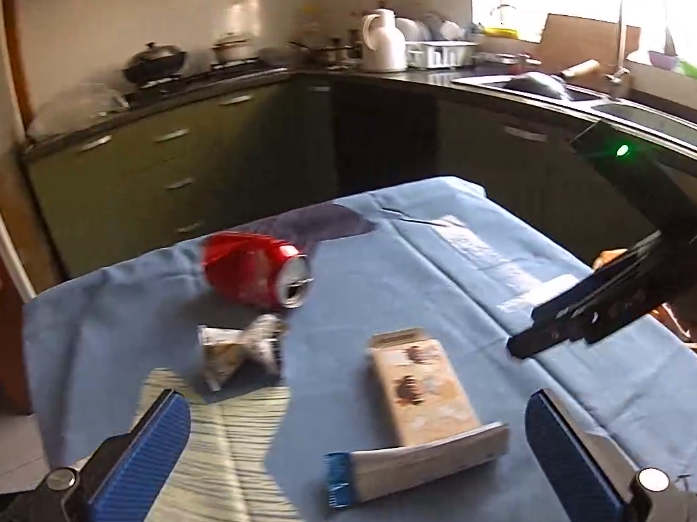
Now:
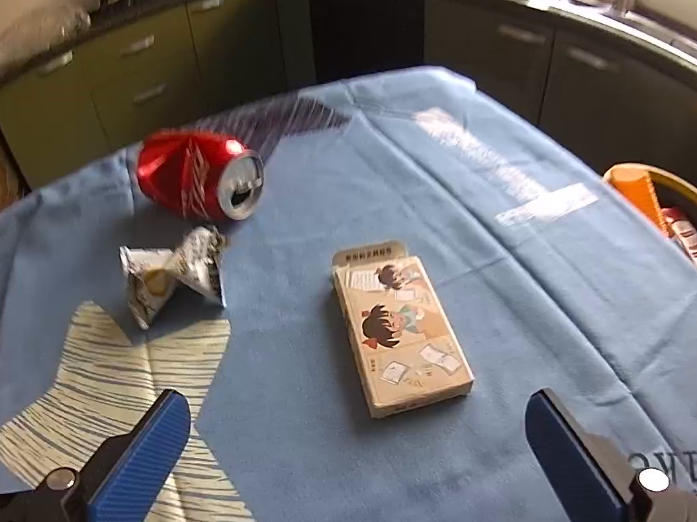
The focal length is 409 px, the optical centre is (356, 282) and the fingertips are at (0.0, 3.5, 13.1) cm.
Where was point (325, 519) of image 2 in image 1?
out of view
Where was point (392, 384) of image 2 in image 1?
[417, 431]
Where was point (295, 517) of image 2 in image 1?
out of view
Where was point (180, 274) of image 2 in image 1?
[250, 349]
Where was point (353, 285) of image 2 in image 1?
[386, 361]
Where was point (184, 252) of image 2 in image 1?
[253, 332]
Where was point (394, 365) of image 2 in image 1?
[419, 418]
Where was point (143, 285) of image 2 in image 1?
[217, 356]
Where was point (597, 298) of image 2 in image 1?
[580, 364]
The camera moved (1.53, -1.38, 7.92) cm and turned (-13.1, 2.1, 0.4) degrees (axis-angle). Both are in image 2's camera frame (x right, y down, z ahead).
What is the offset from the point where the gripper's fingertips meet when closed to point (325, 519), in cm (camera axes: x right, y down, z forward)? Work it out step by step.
Match in image 1: out of view, so can't triangulate
Depth ≈ 17.9 cm
Right of the camera ≈ -1.5 cm
Down from the camera ≈ 11.9 cm
From the fingertips = (right, down, depth) - fingertips = (-1.5, 11.9, 17.9) - (0.0, 3.5, 13.1) = (-1.5, 8.4, 4.8) cm
Between the fingers? no
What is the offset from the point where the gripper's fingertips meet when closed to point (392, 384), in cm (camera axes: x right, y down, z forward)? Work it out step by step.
Match in image 1: (417, 431)
Lens distortion: too large to triangulate
Depth ≈ 21.3 cm
Right of the camera ≈ 1.9 cm
Down from the camera ≈ 5.5 cm
From the fingertips = (right, down, depth) - fingertips = (1.9, 5.5, 21.3) - (0.0, 3.5, 13.1) = (1.9, 2.0, 8.2) cm
Between the fingers? no
